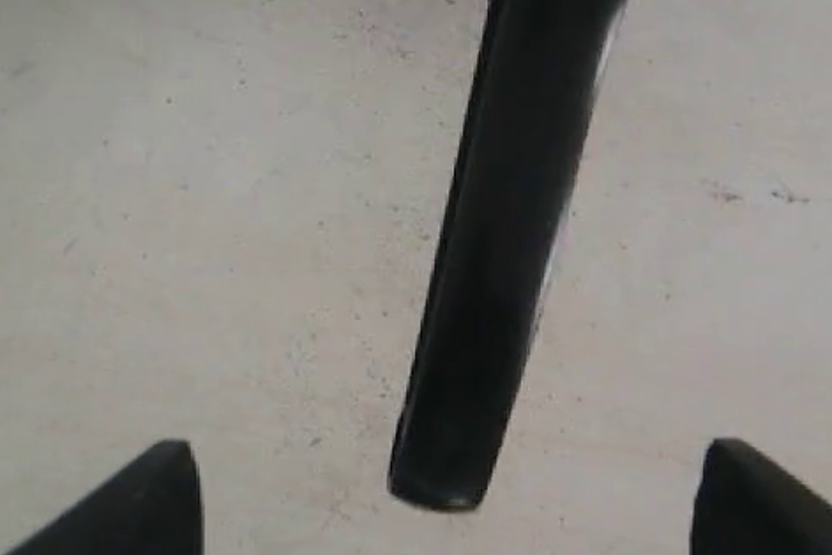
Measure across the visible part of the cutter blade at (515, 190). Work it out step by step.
Real span ~ 1.3 cm
Endpoints: (454, 173), (568, 206)
Span in the image = sqrt((568 - 454)**2 + (206 - 173)**2) = 119 px
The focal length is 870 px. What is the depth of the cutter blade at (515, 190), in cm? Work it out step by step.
Distance = focal length * real span / span in the image = 870 * 1.3 / 119 = 9.5 cm
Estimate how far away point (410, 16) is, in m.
0.207
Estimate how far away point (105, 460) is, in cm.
21.8
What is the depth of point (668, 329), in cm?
22.1
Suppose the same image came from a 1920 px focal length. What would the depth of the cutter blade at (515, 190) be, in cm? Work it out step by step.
Distance = focal length * real span / span in the image = 1920 * 1.3 / 119 = 21.0 cm
